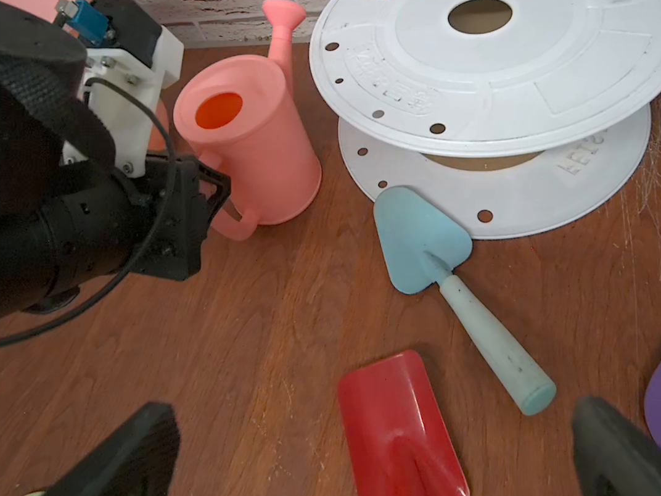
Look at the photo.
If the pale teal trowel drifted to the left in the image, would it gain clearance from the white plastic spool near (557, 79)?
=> yes
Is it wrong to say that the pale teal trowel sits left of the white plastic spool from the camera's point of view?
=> no
